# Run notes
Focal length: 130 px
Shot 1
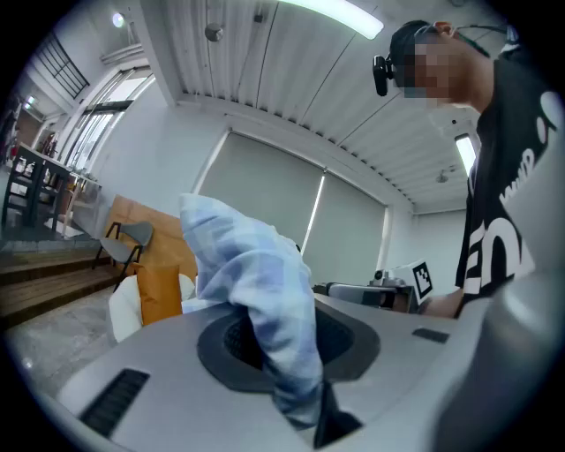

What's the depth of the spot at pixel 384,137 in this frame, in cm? 144 cm
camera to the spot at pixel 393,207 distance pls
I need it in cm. 243 cm
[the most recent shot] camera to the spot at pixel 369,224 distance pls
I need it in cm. 242 cm
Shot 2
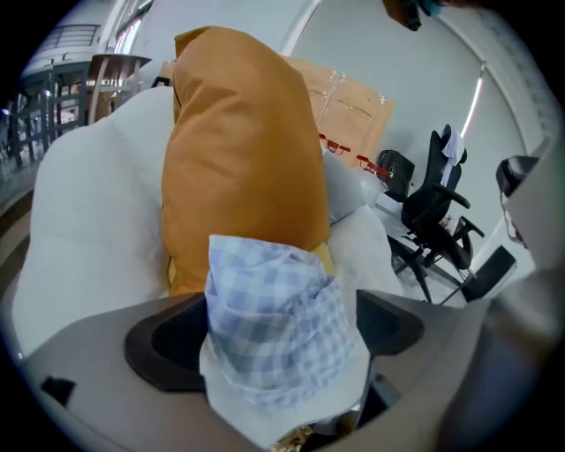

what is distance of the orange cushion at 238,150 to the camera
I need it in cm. 13 cm
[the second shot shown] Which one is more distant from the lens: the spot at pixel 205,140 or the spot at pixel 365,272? The spot at pixel 365,272
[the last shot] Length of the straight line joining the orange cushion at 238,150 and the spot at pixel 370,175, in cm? 75 cm
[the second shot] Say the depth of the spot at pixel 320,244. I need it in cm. 36 cm
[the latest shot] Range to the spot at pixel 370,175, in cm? 63 cm
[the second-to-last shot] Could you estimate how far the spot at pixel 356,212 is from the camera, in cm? 235 cm
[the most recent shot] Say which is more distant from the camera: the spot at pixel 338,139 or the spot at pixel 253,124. The spot at pixel 338,139
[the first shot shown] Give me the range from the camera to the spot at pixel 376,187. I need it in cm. 227 cm
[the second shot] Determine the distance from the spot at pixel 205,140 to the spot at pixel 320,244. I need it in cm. 34 cm
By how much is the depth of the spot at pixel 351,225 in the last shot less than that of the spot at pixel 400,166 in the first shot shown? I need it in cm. 138 cm
